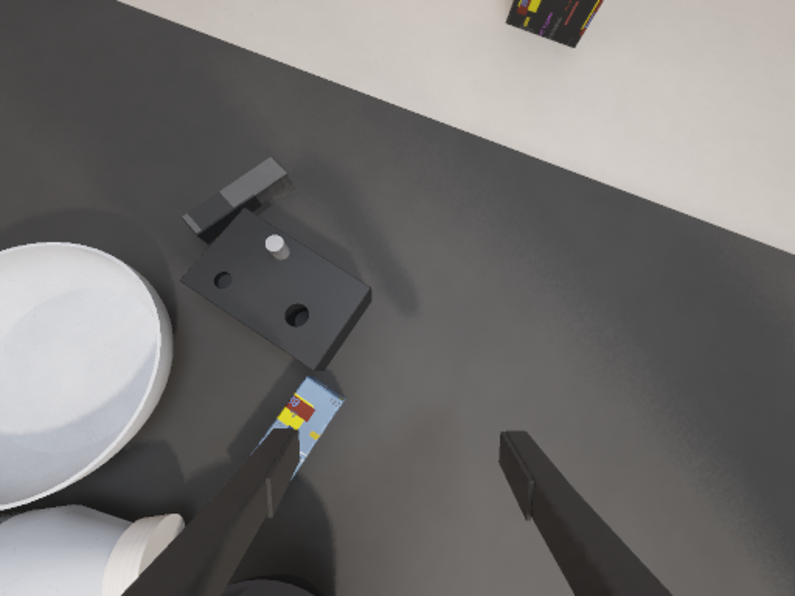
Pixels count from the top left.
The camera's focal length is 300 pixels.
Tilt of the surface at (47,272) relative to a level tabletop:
53 degrees
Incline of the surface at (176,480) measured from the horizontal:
0 degrees
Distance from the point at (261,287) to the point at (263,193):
0.069 metres
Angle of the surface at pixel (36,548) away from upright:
40 degrees
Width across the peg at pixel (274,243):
0.009 metres
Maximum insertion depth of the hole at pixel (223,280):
0.004 metres
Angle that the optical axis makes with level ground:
75 degrees
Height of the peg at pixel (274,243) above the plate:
0.012 metres
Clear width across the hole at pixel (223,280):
0.009 metres
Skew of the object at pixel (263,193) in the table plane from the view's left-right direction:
43 degrees
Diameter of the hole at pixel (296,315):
0.013 metres
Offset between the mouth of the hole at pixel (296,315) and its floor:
0.020 metres
